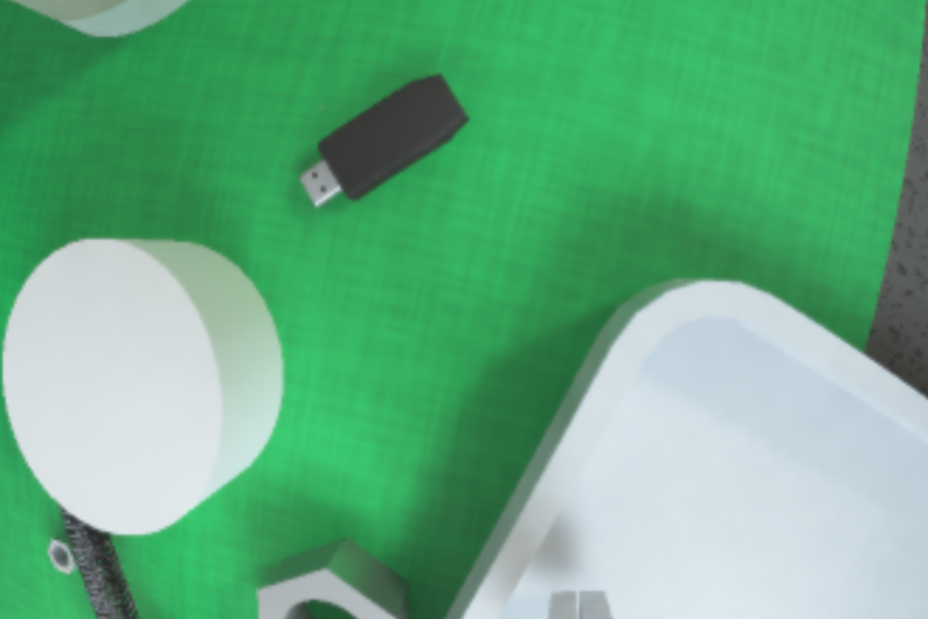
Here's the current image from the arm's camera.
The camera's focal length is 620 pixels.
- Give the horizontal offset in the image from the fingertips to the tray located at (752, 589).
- Right 4.3 cm
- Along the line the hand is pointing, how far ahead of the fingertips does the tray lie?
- 0.9 cm
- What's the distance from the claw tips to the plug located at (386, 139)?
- 10.6 cm
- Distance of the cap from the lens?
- 9.9 cm
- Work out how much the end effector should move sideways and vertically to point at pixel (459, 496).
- Left 2.6 cm, up 2.2 cm
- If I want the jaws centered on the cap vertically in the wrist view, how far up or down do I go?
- Up 5.5 cm
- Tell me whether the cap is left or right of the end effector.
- Left
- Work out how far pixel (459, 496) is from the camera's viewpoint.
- 13.6 cm
